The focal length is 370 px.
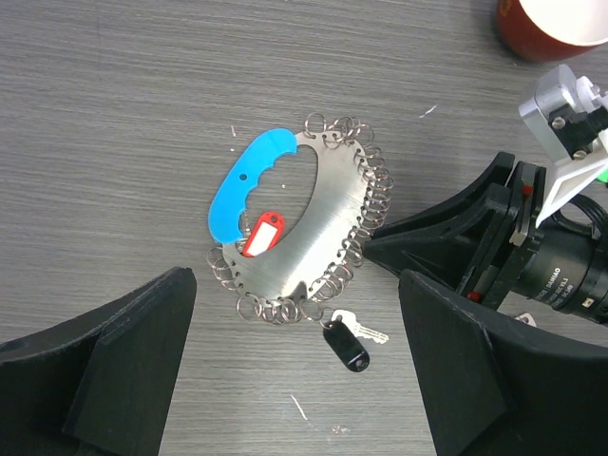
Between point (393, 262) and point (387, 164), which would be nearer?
point (393, 262)

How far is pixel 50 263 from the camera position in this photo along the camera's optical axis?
11.71 inches

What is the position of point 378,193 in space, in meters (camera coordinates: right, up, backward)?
(0.067, 0.033, -0.339)

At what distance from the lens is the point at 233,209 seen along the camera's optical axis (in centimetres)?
31.8

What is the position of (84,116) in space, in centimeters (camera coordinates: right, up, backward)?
(-19.0, 9.8, -31.8)

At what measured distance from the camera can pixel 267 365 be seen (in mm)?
306

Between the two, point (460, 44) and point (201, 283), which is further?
point (460, 44)

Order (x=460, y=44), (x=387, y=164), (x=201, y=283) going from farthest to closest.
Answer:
(x=460, y=44), (x=387, y=164), (x=201, y=283)

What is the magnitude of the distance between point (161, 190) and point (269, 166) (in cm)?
9.4

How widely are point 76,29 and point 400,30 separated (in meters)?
0.302

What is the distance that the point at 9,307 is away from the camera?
0.949 feet

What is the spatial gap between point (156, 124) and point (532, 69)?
1.230 ft

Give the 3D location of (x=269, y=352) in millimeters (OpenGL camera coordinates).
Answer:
(-29, -101, -308)

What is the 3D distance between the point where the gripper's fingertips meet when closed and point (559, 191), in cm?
15.2

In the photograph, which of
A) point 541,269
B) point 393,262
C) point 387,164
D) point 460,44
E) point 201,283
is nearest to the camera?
point 541,269

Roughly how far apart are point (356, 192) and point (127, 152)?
0.663 feet

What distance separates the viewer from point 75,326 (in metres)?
0.085

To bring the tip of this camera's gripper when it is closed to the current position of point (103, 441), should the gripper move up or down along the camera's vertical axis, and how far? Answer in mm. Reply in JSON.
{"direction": "down", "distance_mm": 28}

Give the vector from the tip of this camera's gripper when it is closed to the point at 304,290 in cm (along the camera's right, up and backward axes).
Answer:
(0.3, -3.3, -16.8)

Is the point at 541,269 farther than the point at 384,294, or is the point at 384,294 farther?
the point at 384,294

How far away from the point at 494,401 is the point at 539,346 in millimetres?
15

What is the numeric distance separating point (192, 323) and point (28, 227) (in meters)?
0.154

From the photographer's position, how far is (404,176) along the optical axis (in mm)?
345

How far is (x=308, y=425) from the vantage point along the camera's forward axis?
0.303m

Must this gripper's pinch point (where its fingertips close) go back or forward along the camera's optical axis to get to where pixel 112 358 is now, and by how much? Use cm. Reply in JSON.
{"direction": "back", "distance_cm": 6.6}

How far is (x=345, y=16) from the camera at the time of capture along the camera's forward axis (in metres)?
0.363

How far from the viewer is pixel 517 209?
20.2 cm
